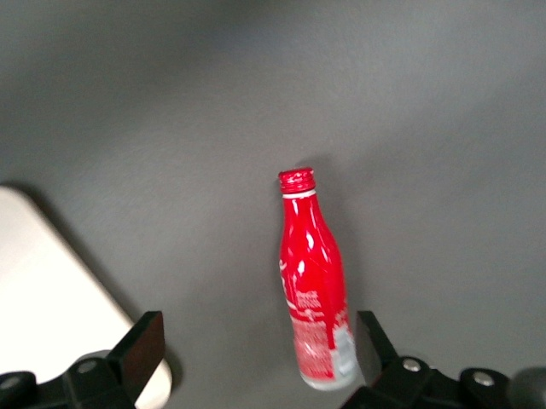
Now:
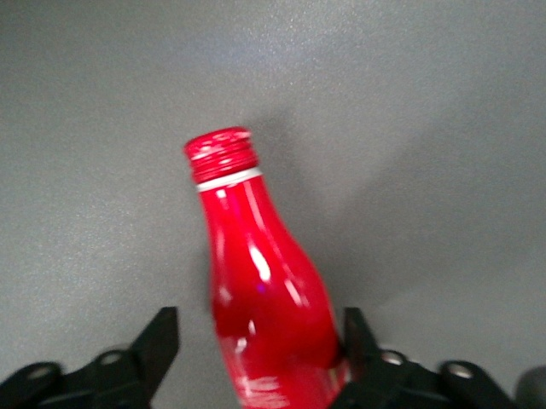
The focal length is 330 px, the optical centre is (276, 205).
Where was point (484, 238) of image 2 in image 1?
[425, 242]
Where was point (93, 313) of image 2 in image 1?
[203, 253]
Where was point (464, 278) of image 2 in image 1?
[410, 263]
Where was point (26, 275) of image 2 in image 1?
[171, 228]
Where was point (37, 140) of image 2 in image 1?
[188, 158]
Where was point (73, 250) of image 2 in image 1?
[198, 218]
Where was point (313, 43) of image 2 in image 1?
[344, 124]
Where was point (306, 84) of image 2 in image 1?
[337, 146]
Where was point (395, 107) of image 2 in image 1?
[385, 164]
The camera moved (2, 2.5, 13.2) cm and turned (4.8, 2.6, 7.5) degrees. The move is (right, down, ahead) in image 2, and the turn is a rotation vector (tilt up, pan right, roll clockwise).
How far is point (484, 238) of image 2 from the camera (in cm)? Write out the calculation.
Same point in image 1: (425, 242)
Lens distortion: small
With the camera's turn undone = (425, 242) rotated by (-4.8, -2.6, -7.5) degrees = (414, 250)
Disparity in x = 414 - 484 = -70 px
Pixels from centre = 414 - 276 = 138 px
Depth = (focal length * move right - pixels from centre * move ahead) / disparity = (330 * 2 - 138 * 13.2) / (-70) = (660 - 1821.6) / (-70) = -1161.6 / (-70) = 16.6 cm
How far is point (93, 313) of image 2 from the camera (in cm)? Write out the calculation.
Same point in image 1: (203, 253)
Lens distortion: small
With the camera's turn undone = (203, 253) rotated by (-4.8, -2.6, -7.5) degrees = (195, 293)
Disparity in x = 195 - 93 = 102 px
Pixels from centre = 195 - 276 = -81 px
Depth = (focal length * move right - pixels from centre * move ahead) / disparity = (330 * 2 - (-81) * 13.2) / 102 = (660 - (-1069.2)) / 102 = 1729.2 / 102 = 17.0 cm
